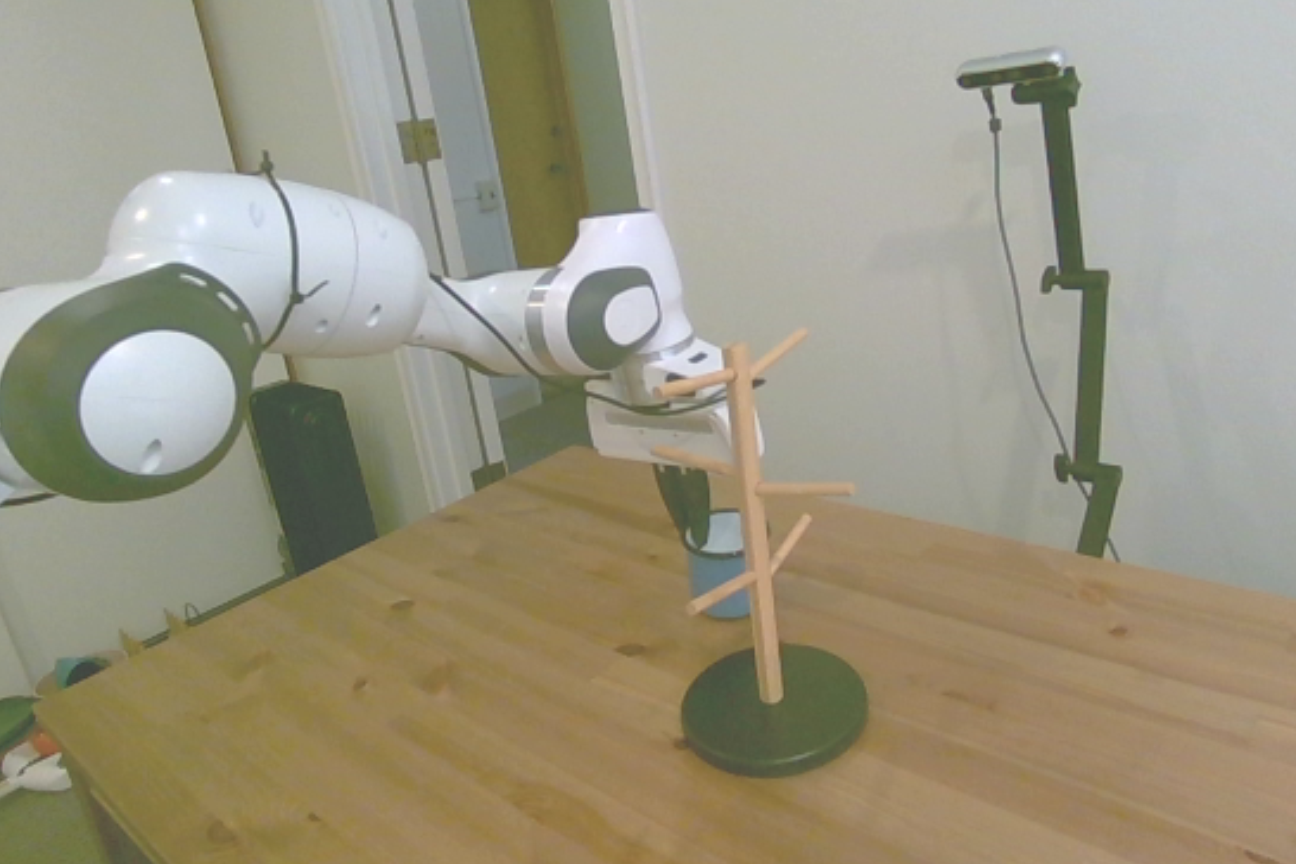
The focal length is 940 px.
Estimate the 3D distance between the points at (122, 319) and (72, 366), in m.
0.03
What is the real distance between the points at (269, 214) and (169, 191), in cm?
5.0
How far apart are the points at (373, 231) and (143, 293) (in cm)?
16.3
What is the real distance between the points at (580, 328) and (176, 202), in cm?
32.0
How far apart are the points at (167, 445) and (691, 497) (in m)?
0.55
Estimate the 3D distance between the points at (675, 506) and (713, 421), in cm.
13.3
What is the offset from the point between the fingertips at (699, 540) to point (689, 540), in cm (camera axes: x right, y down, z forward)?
-0.9, -0.2, -0.8
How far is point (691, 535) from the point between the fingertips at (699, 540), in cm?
1.7
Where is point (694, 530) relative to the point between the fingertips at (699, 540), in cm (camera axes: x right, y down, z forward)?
-0.4, -1.3, -1.8
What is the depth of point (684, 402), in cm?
85.9
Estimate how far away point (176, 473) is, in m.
0.45
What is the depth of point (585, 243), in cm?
81.5
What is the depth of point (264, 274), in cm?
53.0
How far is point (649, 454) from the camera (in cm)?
93.0
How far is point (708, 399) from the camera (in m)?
0.85
